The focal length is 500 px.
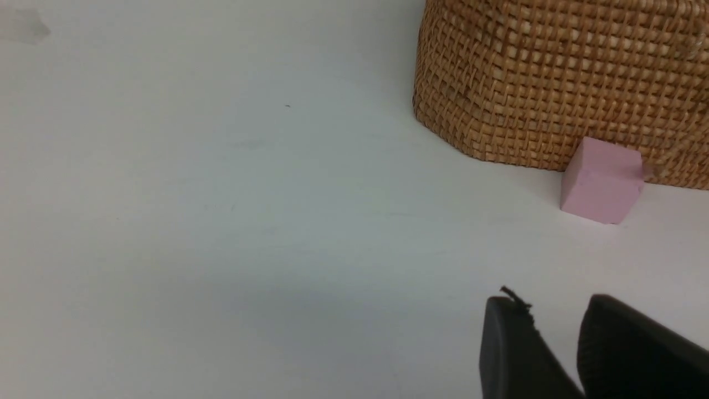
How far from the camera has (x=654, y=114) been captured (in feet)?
0.951

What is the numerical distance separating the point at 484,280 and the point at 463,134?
104 millimetres

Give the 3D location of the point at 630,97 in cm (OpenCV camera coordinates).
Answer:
(15.4, -6.1, 28.4)

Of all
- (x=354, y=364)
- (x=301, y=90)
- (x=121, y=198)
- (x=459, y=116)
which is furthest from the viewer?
(x=301, y=90)

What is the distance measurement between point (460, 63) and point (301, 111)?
113mm

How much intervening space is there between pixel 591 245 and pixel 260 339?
19.2cm

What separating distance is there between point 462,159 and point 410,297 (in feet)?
0.394

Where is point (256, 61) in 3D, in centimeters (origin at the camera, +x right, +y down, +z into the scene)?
(-7.7, -11.1, 38.6)

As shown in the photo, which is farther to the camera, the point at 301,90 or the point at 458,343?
the point at 301,90

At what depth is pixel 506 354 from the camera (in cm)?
8.9

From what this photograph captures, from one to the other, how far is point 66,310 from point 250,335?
3.24 inches

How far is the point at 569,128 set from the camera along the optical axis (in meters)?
0.303

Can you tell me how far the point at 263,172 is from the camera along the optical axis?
300mm

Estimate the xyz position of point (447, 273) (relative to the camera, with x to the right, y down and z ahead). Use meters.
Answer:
(0.047, 0.035, 0.262)

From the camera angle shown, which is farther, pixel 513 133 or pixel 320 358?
pixel 513 133

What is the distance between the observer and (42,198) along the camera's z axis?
266 mm

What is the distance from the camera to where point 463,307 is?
24.8 centimetres

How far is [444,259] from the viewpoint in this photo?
0.268 m

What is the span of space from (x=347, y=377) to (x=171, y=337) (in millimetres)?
78

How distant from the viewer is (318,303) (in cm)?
23.9

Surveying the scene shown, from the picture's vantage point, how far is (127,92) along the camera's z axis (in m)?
0.340

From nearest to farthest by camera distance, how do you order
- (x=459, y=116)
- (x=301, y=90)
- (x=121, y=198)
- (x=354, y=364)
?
(x=354, y=364) → (x=121, y=198) → (x=459, y=116) → (x=301, y=90)
